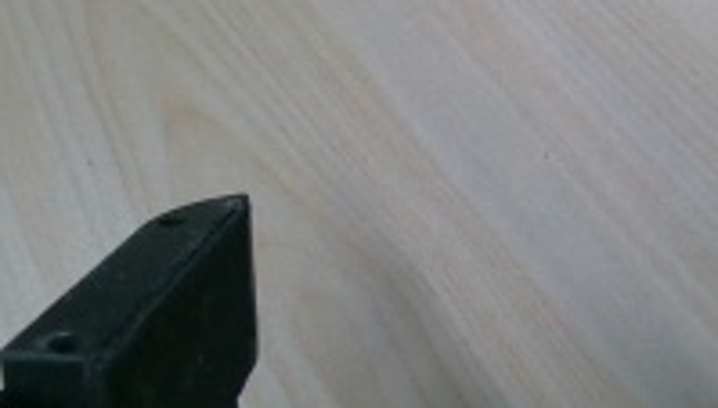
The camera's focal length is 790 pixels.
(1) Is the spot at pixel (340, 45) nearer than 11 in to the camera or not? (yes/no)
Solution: Yes.
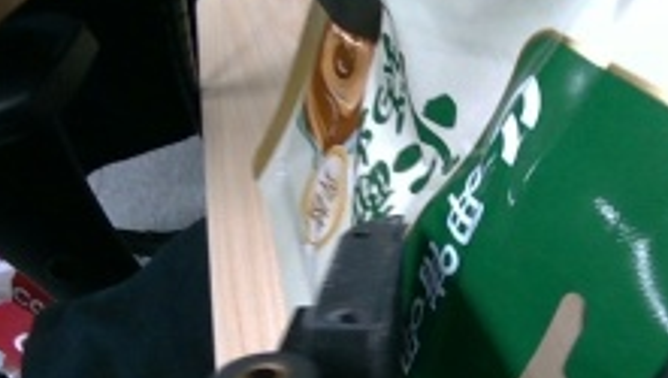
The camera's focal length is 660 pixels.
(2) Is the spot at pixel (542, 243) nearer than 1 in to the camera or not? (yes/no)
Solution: No.
